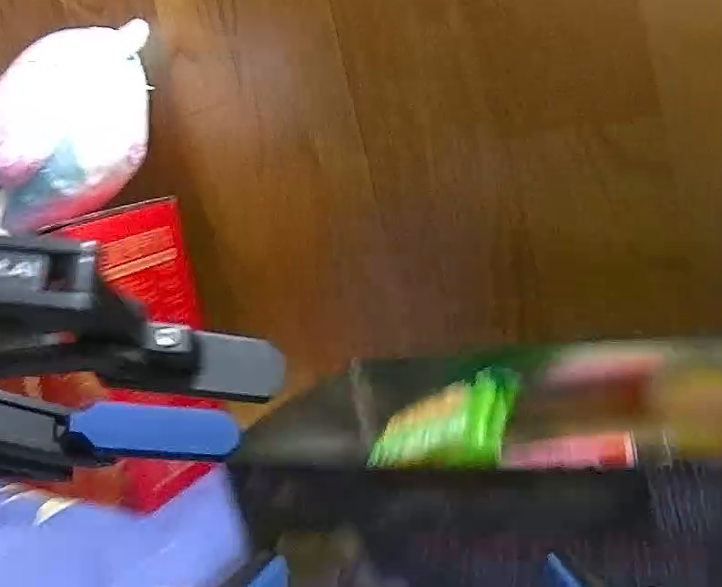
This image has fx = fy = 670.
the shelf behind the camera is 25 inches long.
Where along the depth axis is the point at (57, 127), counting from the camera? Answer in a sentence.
In camera coordinates, the point at (57, 127) has a depth of 39.6 cm.

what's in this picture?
a blurry view of a wooden surface with a red box, a shiny white and pink item, a gripper on the left, and a dark container holding a bright green packet and other colourful things.

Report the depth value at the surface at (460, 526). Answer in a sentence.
The range from the camera to the surface at (460, 526) is 22.5 cm.

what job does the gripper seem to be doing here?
probably packing or unpacking groceries

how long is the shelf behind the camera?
25 inches

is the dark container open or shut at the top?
it's open, you can see things inside it.

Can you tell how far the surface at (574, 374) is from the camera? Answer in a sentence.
Relative to the camera, the surface at (574, 374) sits at a depth of 31.5 cm.

